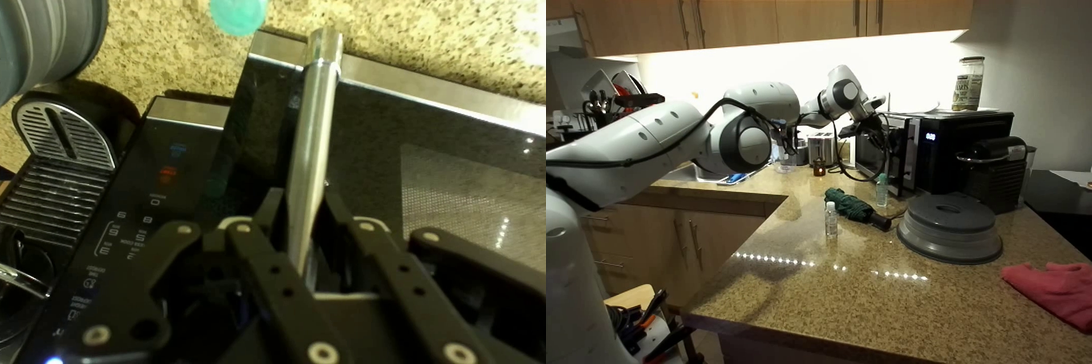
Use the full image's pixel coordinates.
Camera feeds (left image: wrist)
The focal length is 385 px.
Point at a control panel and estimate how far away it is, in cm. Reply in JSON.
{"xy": [154, 195], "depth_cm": 26.6}
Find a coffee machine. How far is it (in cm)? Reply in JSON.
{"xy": [50, 195], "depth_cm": 36.2}
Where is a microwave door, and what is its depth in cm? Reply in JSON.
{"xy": [364, 111], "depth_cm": 21.4}
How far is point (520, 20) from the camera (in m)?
0.239
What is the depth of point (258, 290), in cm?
9.5
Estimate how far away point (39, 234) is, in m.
0.338
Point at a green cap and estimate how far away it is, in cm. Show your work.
Location: (239, 8)
Edge pixels: (210, 11), (266, 11)
Apparent size = 266 - 210 = 56 px
Physical size ≈ 2.3 cm
Depth = focal length × physical size / apparent size = 385 × 2.3 / 56 = 15.8 cm
